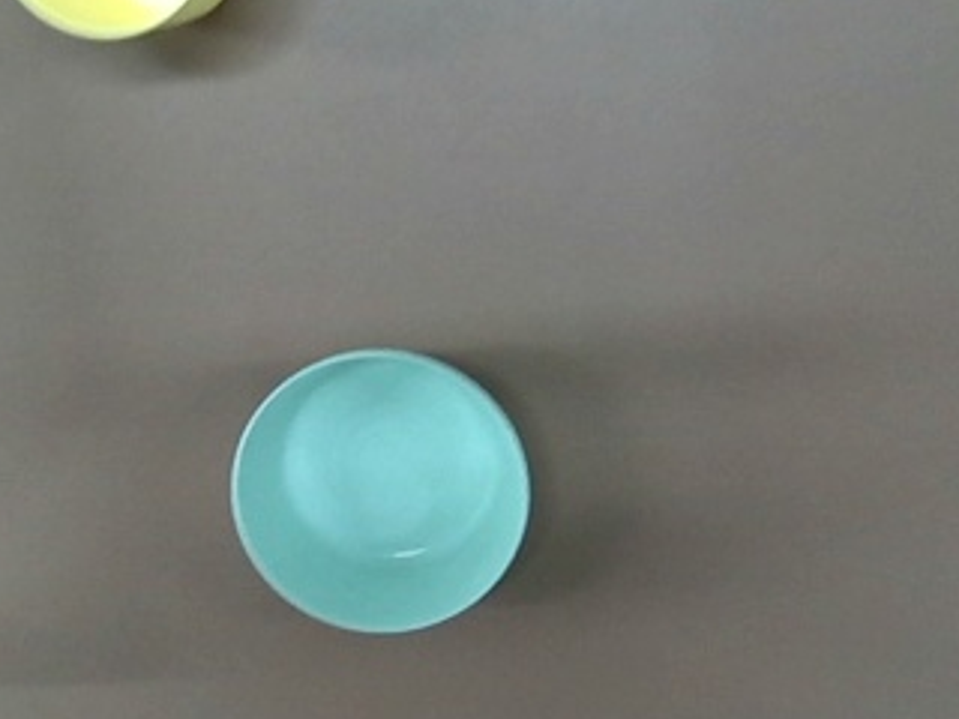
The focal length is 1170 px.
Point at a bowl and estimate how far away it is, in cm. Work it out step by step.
Position in the image: (382, 495)
Edges: (232, 491), (528, 491)
Span in pixels = 528 - 232 = 296 px
Real span ~ 12.6 cm
Distance = focal length * real span / span in pixels = 1170 * 12.6 / 296 = 49.8 cm
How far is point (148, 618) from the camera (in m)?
0.544
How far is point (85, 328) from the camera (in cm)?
50.6
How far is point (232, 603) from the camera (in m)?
0.541
